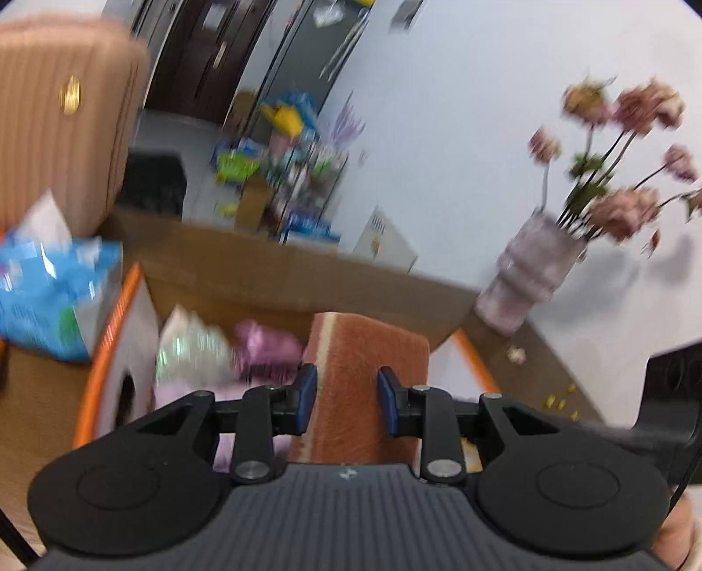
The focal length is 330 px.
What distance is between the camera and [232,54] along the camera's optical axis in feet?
10.715

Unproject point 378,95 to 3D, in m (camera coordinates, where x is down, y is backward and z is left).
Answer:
(-1.131, -1.724, -0.166)

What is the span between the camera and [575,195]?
44.2cm

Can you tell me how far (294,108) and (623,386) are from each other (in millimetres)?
2561

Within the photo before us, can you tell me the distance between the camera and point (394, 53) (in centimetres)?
164.4

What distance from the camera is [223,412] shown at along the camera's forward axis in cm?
9.0

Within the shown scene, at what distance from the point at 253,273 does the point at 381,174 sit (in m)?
1.293

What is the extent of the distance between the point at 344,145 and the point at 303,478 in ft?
7.086

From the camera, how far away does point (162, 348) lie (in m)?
0.208

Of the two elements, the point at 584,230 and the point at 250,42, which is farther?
the point at 250,42

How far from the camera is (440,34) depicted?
1.264 m

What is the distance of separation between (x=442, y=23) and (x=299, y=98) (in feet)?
4.114

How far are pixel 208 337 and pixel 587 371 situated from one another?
0.762m

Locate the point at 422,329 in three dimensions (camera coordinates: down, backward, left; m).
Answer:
(0.047, -0.346, -0.076)

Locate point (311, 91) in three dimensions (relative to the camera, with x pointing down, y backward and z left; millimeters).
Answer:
(-1660, -2456, 335)

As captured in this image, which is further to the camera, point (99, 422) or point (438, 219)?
point (438, 219)

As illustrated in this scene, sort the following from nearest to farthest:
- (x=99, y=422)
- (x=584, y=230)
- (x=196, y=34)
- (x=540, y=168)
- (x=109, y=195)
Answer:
(x=99, y=422) < (x=109, y=195) < (x=584, y=230) < (x=540, y=168) < (x=196, y=34)

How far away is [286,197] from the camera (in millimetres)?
2009

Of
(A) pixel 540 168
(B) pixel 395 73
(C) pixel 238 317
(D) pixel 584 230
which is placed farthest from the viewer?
(B) pixel 395 73

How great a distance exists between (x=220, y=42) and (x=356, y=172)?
128.77 inches

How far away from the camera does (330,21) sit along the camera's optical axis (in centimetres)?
207.6

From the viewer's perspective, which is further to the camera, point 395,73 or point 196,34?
point 196,34

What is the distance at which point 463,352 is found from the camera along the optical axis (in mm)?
340
